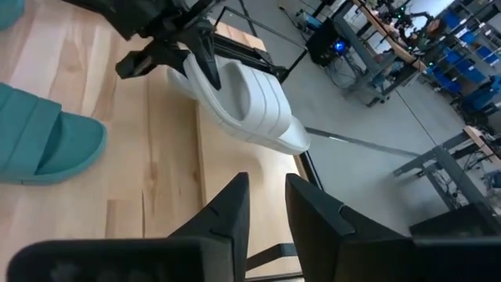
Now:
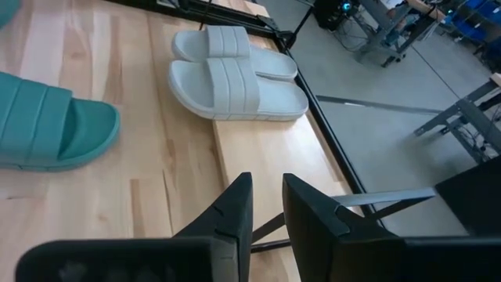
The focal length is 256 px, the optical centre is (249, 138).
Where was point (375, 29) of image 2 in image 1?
[363, 70]
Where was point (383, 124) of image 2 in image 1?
[364, 161]
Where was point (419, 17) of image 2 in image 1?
[403, 65]
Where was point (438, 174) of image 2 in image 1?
[412, 216]
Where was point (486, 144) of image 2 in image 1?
[458, 191]
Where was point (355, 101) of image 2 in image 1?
[339, 136]
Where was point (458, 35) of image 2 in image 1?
[437, 85]
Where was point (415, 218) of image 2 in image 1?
hidden
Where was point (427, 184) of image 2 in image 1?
[402, 225]
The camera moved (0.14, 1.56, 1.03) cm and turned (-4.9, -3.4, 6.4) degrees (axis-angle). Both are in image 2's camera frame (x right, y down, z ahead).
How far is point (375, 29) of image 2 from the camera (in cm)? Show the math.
In image 1: (363, 70)
Lens distortion: small
Corrected for the turn = (363, 70) rotated by (4.9, 3.4, -6.4) degrees = (375, 30)
Shift in y = 30 - 29 = 1 px, too small to triangulate
Depth: about 335.0 cm
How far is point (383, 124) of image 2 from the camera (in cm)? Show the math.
In image 1: (364, 161)
Lens distortion: small
Corrected for the turn = (364, 161) rotated by (4.9, 3.4, -6.4) degrees = (383, 125)
Shift in y = 125 - 124 = 1 px, too small to triangulate
Depth: about 258.7 cm
